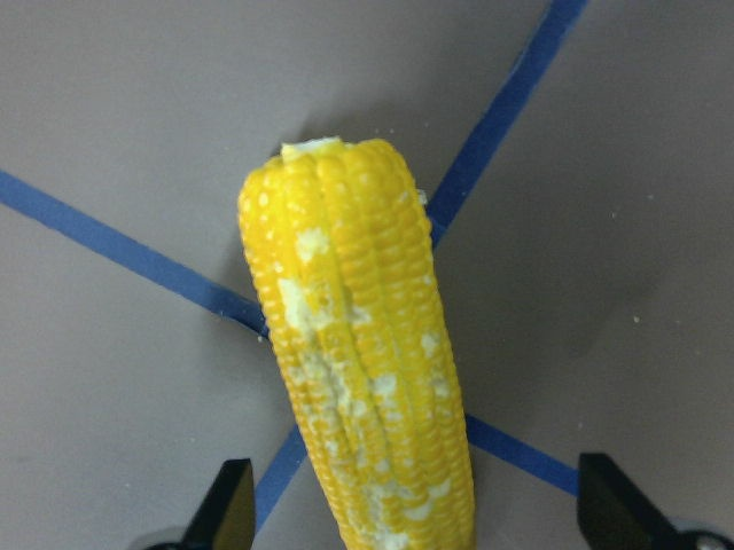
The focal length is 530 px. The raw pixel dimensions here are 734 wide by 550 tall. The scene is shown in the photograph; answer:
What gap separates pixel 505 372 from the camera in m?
0.194

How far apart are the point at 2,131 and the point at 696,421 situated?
0.857ft

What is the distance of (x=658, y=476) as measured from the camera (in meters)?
0.208

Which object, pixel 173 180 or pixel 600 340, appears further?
pixel 600 340

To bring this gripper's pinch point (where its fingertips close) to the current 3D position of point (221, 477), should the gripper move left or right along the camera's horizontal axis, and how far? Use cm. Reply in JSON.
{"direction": "left", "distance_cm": 4.9}

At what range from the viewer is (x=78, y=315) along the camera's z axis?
182 mm

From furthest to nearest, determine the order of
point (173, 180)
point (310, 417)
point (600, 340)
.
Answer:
point (600, 340)
point (173, 180)
point (310, 417)

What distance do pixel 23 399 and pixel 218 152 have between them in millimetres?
114

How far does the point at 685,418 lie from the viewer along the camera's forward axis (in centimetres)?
20.1

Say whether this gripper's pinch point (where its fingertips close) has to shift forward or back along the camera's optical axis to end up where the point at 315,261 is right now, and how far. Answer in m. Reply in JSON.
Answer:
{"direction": "back", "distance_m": 0.029}

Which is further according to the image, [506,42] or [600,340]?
[600,340]

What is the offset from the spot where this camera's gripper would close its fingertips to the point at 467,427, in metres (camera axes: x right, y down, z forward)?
(0.024, -0.001, 0.039)

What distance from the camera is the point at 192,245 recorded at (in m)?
0.177

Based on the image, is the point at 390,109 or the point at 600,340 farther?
the point at 600,340

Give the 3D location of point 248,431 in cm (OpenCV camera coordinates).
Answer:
(-4.5, 5.7, 19.6)

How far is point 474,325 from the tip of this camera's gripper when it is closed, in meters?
0.055

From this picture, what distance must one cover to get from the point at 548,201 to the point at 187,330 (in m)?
0.131

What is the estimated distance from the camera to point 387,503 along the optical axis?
15.3 cm

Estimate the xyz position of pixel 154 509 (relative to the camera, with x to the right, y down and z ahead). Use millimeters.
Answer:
(-83, 89, 204)

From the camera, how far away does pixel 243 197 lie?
14.3 cm

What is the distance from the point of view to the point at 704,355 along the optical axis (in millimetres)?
194

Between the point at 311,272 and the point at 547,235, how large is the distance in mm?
90

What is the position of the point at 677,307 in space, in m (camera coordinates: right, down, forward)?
(0.109, 0.011, 0.189)

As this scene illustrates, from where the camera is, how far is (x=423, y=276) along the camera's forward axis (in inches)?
5.61

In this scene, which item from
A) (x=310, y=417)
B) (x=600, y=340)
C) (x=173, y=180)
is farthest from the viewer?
(x=600, y=340)

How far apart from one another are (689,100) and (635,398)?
0.106 meters
